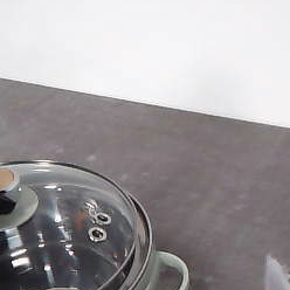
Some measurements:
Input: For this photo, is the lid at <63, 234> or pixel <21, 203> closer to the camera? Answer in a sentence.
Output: Looking at the lid at <63, 234> and pixel <21, 203>, what sits nearer the lens is pixel <21, 203>.
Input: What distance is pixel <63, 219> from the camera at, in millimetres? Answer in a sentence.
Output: From the lens, pixel <63, 219> is about 543 millimetres away.
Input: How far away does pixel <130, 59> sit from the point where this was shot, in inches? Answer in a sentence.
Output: The camera is separated from pixel <130, 59> by 37.7 inches.
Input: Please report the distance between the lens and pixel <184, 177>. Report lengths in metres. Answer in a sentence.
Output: Measured from the camera, pixel <184, 177> is 0.774 metres away.
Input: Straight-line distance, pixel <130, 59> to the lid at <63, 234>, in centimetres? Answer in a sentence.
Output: From pixel <130, 59> to the lid at <63, 234> it is 48.4 centimetres.
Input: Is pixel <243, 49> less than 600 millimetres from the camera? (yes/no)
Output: No
